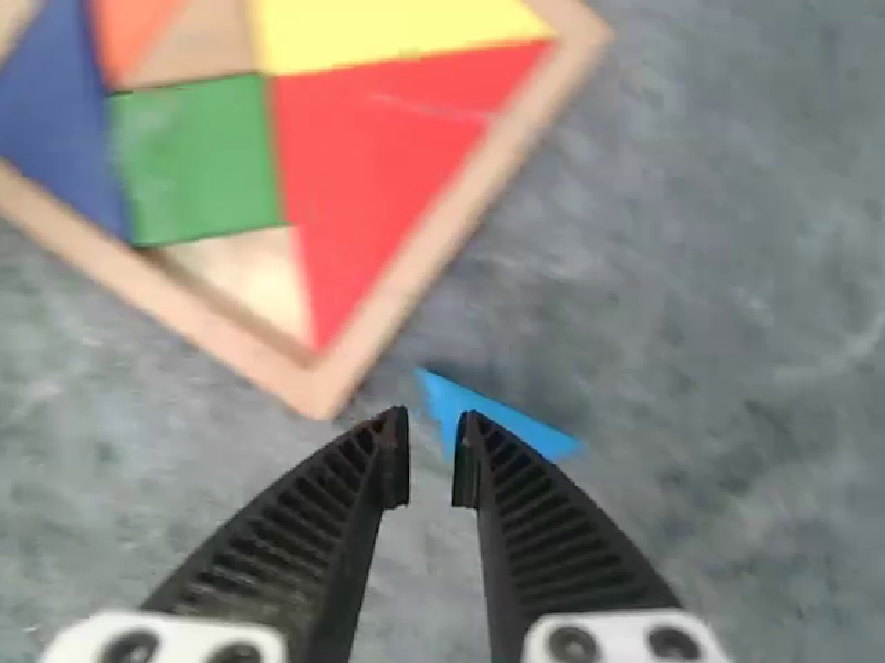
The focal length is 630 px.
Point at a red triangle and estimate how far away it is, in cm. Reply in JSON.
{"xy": [374, 137], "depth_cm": 15.2}
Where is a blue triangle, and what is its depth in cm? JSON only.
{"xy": [53, 113], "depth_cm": 15.2}
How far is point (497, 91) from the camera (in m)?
0.15
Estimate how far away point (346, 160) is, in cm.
15.3
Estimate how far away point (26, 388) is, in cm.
16.1
